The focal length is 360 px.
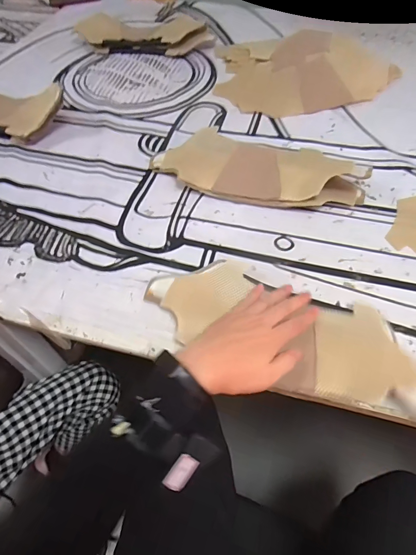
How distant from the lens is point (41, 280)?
0.524 m

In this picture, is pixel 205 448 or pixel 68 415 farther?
pixel 68 415

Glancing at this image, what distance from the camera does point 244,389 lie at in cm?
37.8

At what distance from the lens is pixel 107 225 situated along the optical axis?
22.82 inches

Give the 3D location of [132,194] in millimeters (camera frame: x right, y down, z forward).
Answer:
(-131, -144, 619)

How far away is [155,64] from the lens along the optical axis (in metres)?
0.885

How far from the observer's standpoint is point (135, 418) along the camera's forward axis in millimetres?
345

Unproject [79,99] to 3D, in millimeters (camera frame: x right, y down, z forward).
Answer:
(-288, -399, 797)

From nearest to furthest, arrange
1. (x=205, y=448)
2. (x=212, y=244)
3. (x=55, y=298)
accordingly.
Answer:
1. (x=205, y=448)
2. (x=55, y=298)
3. (x=212, y=244)

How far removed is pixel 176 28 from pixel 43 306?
82.5cm

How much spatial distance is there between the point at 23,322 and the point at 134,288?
15.4cm

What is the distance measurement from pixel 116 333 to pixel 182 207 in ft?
0.802

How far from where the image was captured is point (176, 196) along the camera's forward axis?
0.614 m

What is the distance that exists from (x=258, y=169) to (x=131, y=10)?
838 millimetres

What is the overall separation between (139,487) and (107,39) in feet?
3.336

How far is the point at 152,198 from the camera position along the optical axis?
2.013 feet

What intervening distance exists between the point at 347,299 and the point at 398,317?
0.216ft

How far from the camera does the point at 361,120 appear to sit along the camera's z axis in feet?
2.374

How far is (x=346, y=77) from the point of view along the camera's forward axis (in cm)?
74.2

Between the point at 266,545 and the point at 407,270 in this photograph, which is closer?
the point at 407,270

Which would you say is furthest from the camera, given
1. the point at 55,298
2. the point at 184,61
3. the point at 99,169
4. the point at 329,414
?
the point at 329,414

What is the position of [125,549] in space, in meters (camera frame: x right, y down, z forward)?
(-0.118, 0.389, 0.511)

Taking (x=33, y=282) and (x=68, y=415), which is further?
(x=68, y=415)
